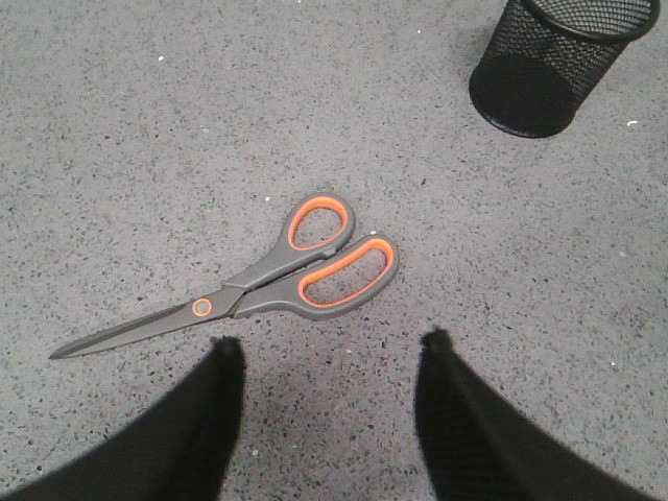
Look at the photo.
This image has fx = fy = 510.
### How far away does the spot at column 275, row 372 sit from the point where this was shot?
288 millimetres

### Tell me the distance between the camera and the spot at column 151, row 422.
79 millimetres

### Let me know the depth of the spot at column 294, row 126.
367 millimetres

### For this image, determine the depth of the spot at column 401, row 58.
405 millimetres

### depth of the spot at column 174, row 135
353 millimetres

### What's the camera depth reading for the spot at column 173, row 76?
376 millimetres

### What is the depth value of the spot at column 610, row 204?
360 millimetres

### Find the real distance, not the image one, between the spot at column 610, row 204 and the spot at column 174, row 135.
304 millimetres

